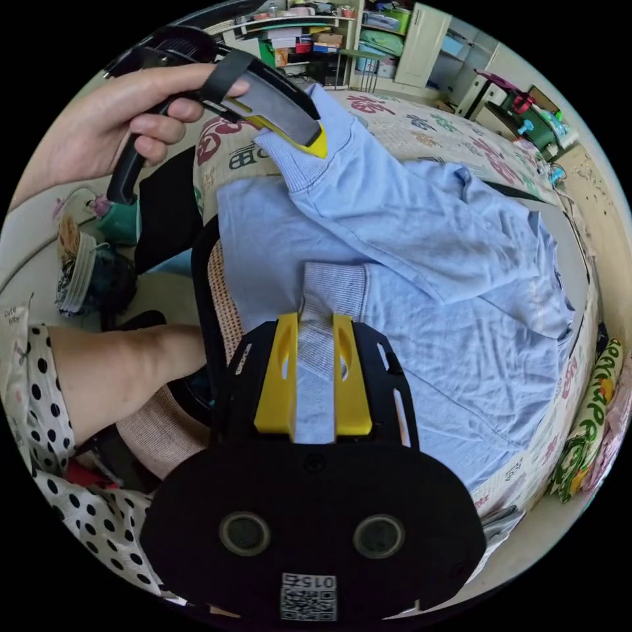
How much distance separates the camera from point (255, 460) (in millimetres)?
45

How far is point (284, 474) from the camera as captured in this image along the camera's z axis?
1.67 inches

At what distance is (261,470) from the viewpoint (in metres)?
0.043
